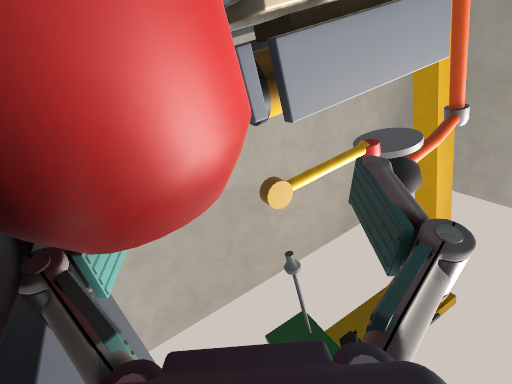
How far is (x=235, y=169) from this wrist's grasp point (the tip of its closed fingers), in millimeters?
3862

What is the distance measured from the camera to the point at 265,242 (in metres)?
4.582

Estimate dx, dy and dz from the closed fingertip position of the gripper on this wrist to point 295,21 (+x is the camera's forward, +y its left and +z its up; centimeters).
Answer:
(14.4, -4.2, 15.4)

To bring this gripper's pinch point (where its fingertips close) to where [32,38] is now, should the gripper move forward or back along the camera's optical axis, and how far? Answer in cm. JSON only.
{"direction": "back", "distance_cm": 9.1}

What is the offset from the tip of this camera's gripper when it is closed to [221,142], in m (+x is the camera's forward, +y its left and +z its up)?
(-0.068, 0.002, 0.009)

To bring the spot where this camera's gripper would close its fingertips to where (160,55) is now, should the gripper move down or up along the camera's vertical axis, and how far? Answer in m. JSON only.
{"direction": "up", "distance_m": 0.022}

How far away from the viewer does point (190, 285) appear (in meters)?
4.192

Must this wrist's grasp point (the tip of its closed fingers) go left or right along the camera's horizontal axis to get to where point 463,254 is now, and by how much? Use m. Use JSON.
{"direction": "right", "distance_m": 0.064}

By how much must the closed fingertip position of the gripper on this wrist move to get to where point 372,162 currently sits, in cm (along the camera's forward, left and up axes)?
(-1.4, -5.2, 1.0)

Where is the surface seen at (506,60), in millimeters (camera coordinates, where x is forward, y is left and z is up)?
(4087, -3352, 1760)

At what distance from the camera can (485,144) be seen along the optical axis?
15.664ft

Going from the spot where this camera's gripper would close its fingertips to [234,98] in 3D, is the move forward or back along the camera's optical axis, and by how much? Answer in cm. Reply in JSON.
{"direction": "back", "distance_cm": 6.4}

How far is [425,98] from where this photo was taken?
7.976ft

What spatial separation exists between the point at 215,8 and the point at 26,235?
0.209ft

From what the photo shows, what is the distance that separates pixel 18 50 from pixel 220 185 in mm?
50

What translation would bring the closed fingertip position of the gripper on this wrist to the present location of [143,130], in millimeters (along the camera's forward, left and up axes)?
(-80, 15, 9)

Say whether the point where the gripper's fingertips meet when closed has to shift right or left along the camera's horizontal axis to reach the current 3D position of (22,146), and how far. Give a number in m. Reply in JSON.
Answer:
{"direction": "left", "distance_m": 0.033}

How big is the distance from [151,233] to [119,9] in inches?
1.85

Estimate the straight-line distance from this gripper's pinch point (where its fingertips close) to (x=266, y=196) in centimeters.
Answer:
22.5

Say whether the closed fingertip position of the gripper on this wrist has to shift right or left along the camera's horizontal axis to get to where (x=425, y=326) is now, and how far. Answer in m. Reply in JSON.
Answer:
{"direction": "right", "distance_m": 0.050}
